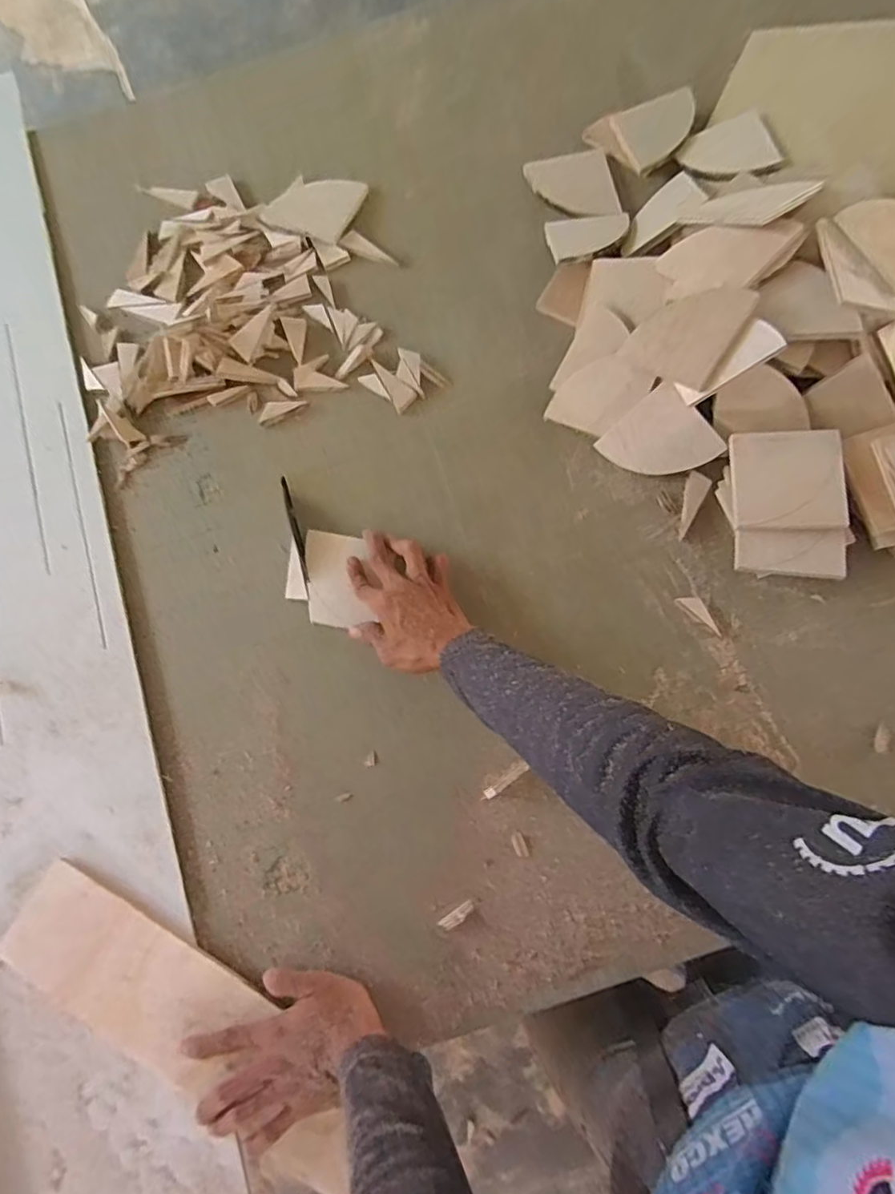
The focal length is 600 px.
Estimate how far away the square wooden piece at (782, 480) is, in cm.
59.4
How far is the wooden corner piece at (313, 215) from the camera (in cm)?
74.8
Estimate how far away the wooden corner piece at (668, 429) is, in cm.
64.4
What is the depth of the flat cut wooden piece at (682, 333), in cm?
61.6
